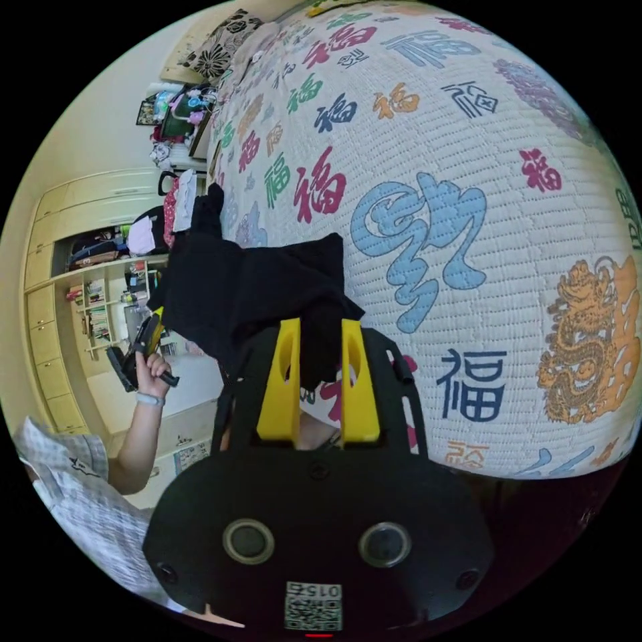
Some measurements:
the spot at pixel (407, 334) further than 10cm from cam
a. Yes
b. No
a
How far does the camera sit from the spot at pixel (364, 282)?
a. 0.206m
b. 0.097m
a
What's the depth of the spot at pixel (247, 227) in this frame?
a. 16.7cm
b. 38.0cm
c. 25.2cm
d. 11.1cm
b
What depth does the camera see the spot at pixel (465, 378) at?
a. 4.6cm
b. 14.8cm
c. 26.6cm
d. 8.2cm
b
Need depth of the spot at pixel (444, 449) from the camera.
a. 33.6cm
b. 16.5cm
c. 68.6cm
b
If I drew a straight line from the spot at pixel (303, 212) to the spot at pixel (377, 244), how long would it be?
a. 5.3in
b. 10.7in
a
